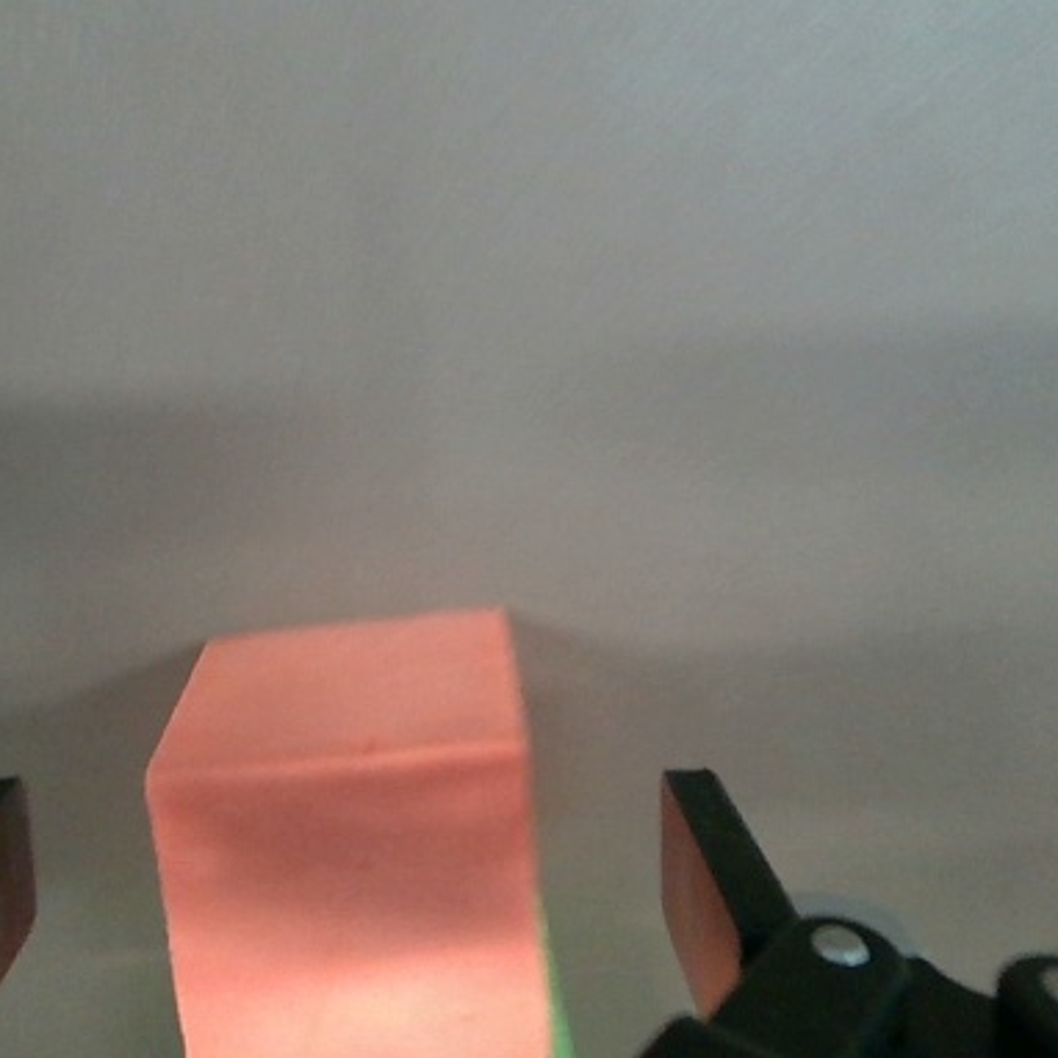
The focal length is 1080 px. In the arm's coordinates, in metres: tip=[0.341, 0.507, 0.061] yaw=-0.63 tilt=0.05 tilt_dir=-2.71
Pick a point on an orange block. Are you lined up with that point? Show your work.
Orange block: at (347, 837)
Going straight down, the gripper lands at: (351, 787)
Error right in the image ≈ -0.001 m
Error up in the image ≈ -0.008 m
Image right, in the arm's axes = (cos(yaw), sin(yaw)) = (cos(-0.63), sin(-0.63)) = (0.808, -0.589)
Image up, in the arm's axes = (-sin(yaw), cos(yaw)) = (0.589, 0.808)
Move = error right * image right + error up * image up = -0.001 * (0.808, -0.589) + (-0.008) * (0.589, 0.808) = (-0.006, -0.006) m
Target = tip + move = (0.341, 0.507) + (-0.006, -0.006) = (0.335, 0.501) m
Length of the move = sqrt((-0.006)^2 + (-0.006)^2) = 0.008 m
Lined up (within 0.02 m)? 0.008 < 0.02, so yes
